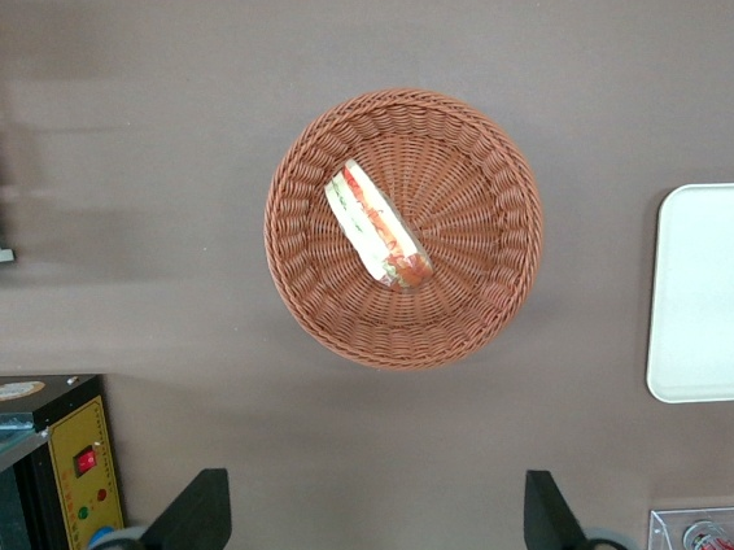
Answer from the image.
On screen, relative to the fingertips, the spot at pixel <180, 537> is lower.
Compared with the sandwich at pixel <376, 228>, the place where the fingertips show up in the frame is lower.
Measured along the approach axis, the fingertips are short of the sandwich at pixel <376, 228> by 33.6 centimeters.
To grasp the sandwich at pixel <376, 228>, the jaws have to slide left.
